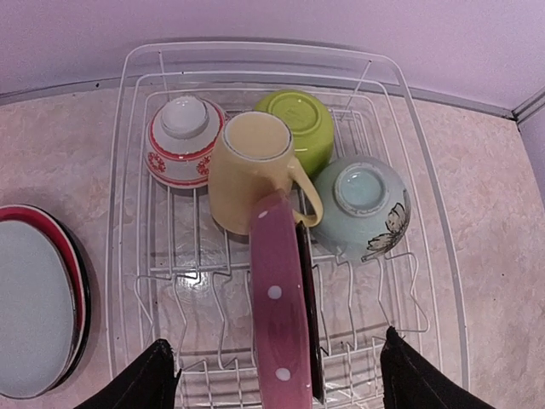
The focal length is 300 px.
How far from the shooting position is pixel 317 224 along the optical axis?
0.965 feet

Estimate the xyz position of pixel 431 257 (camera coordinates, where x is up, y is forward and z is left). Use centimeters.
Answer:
(-7.3, 37.2, -21.7)

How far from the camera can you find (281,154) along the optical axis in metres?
0.228

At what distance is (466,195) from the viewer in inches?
16.39

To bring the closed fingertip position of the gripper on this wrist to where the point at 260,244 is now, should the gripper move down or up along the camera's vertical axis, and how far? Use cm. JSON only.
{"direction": "up", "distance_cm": 3.0}

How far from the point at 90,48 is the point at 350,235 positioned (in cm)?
41.0

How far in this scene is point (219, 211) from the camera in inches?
10.91

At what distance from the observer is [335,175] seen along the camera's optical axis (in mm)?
288

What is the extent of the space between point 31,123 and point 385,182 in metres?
0.473

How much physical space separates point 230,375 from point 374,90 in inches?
17.97

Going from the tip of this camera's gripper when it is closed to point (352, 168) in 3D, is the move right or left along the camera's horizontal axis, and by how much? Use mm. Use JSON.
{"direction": "right", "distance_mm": 74}

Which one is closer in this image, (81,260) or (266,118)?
(266,118)

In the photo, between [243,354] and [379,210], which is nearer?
[379,210]

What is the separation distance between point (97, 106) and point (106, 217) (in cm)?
16.6

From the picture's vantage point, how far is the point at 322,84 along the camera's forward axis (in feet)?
1.428

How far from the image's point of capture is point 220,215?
0.281 m

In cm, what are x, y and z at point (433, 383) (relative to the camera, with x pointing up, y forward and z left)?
(-4.6, 6.0, -4.1)

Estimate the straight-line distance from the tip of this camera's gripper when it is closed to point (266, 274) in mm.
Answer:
53

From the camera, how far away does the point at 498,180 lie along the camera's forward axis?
445 mm

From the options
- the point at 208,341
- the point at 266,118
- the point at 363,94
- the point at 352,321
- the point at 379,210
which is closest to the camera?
the point at 266,118

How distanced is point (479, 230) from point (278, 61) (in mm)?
406

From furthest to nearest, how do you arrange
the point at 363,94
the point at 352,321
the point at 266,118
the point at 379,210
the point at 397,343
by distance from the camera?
the point at 363,94 → the point at 352,321 → the point at 379,210 → the point at 266,118 → the point at 397,343

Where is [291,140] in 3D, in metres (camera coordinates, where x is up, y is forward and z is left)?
(0.051, 0.234, -0.014)

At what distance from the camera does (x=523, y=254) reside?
40.8cm

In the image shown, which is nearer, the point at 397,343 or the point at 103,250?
the point at 397,343

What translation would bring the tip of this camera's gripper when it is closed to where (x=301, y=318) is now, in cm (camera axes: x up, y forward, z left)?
(-0.1, 3.7, -1.1)

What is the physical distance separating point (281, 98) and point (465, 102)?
434 mm
